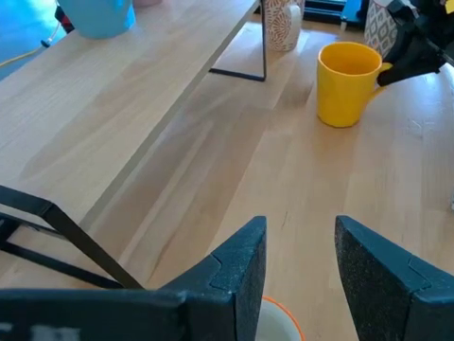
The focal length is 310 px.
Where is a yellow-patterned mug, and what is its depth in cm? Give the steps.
Position in the image: (351, 65)
Endpoints: (332, 125), (360, 43)
Apparent span = √((360 − 332)² + (125 − 43)²) = 87 px
Actual span ≈ 12.5 cm
Distance = focal length × actual span ÷ apparent span = 310 × 12.5 ÷ 87 = 44.5 cm
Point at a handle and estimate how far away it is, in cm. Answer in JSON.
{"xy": [387, 65], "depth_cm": 43.3}
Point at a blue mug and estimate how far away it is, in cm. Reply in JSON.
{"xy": [101, 18], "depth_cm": 35.2}
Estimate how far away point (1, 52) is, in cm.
226.1
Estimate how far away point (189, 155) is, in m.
0.45
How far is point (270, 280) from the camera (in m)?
0.33
